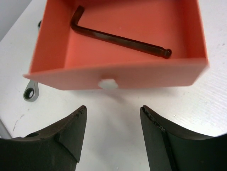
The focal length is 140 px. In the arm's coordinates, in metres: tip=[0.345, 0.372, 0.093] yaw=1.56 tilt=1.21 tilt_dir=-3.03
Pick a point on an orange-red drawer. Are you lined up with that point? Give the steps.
Orange-red drawer: pixel (116, 73)
Where the gripper would land if it went straight down: (132, 119)
Offset right in the picture ≈ 0.011 m (measured in the arm's xy plane; from this camera angle, the point appears left of the landing spot)
Offset up in the picture ≈ 0.030 m
Picture right, in the arm's axes = (cos(yaw), sin(yaw)) = (cos(1.56), sin(1.56)) = (0.011, 1.000)
Picture up, in the arm's axes = (-sin(yaw), cos(yaw)) = (-1.000, 0.011)
Move = offset right * picture right + offset up * picture up = 0.011 * (0.011, 1.000) + 0.030 * (-1.000, 0.011) = (-0.030, 0.011) m
Goal = tip + move = (0.345, 0.372) + (-0.030, 0.011) = (0.315, 0.383) m
Distance to move = sqrt((-0.030)^2 + 0.011^2) = 0.032 m
Lined up (within 0.02 m)? 0.032 >= 0.02, so no
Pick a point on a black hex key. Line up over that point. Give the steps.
Black hex key: pixel (116, 38)
Where the gripper would land if it went straight down: (132, 119)
Offset right in the picture ≈ 0.000 m
Offset up in the picture ≈ 0.106 m
Picture right, in the arm's axes = (cos(yaw), sin(yaw)) = (cos(1.56), sin(1.56)) = (0.011, 1.000)
Picture up, in the arm's axes = (-sin(yaw), cos(yaw)) = (-1.000, 0.011)
Move = offset right * picture right + offset up * picture up = 0.000 * (0.011, 1.000) + 0.106 * (-1.000, 0.011) = (-0.106, 0.001) m
Goal = tip + move = (0.345, 0.372) + (-0.106, 0.001) = (0.239, 0.373) m
Distance to move = sqrt((-0.106)^2 + 0.001^2) = 0.106 m
Lined up before moving (within 0.02 m)? 0.106 >= 0.02, so no
